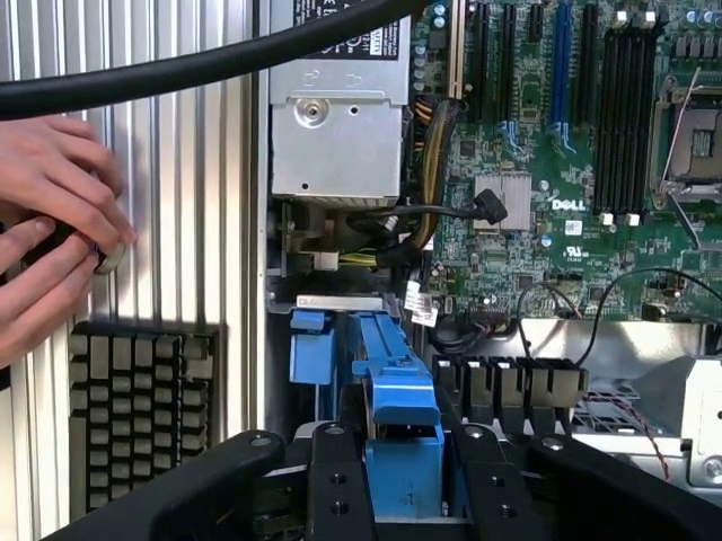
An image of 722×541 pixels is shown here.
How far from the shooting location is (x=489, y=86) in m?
0.348

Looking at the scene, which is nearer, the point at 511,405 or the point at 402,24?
the point at 402,24

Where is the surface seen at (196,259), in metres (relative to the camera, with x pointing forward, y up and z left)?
(0.394, 0.014, 0.146)

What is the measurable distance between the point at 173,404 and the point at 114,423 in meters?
0.056

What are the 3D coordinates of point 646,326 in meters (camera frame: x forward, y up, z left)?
(0.375, -0.044, -0.244)

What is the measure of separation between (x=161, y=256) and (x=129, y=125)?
11.7cm

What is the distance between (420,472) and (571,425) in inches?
9.35

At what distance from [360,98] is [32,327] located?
0.911 feet

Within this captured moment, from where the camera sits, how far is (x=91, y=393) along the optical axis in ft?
1.223

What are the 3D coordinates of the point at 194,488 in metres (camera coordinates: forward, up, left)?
(0.085, -0.041, 0.032)

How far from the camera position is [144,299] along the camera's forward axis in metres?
0.399

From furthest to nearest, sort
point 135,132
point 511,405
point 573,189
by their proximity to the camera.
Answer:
1. point 135,132
2. point 573,189
3. point 511,405

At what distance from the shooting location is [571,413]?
0.296m

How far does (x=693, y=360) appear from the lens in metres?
0.284

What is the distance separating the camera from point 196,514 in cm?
8.5

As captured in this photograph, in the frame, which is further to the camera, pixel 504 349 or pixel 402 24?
pixel 504 349

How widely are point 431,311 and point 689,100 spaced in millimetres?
265

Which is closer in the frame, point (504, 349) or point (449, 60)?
point (449, 60)

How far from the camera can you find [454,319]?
1.212 feet

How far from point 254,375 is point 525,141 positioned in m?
0.304

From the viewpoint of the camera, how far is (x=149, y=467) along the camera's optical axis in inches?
14.79

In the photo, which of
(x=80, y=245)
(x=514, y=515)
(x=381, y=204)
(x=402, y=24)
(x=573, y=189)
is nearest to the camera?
(x=514, y=515)

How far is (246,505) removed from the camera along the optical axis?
0.316ft
